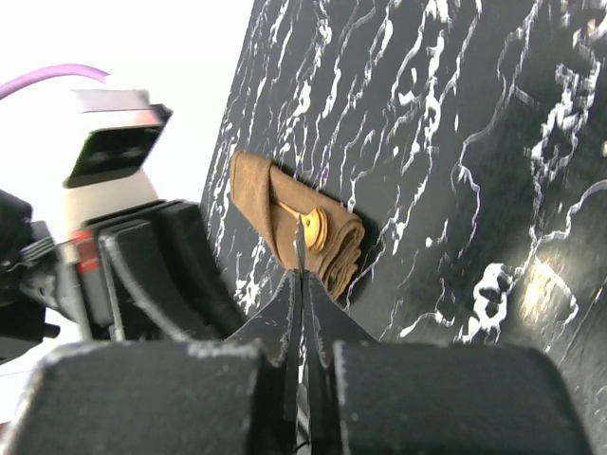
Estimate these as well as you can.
What is the lateral distance, with direction, from the gripper tips to the napkin located at (270,209)?
A. 4.1 cm to the right
B. 4.1 cm to the left
Answer: B
Estimate the camera's range to the napkin located at (270,209).
A. 14.7 cm
B. 44.1 cm
C. 25.5 cm
D. 76.4 cm
Answer: B
